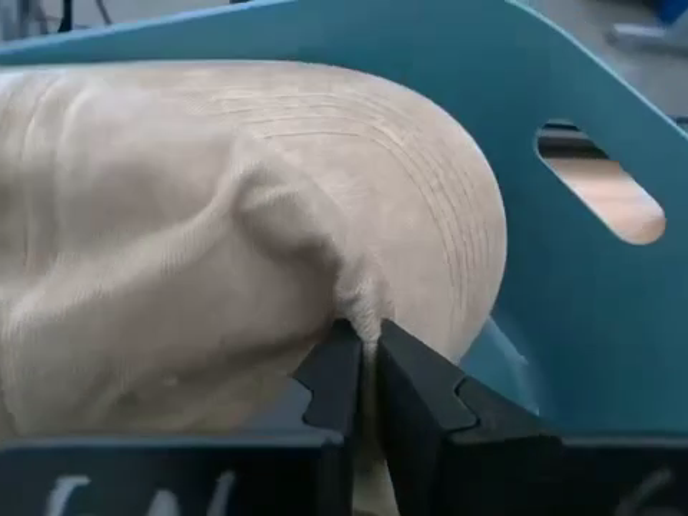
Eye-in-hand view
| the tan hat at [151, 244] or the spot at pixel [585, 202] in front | The tan hat at [151, 244] |
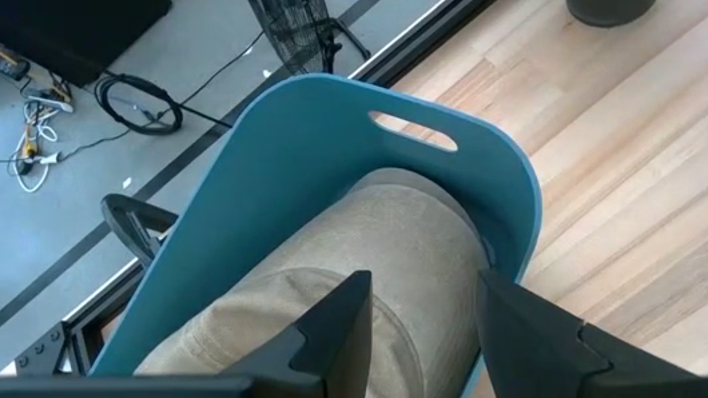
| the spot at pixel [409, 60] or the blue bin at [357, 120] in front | The blue bin at [357, 120] |
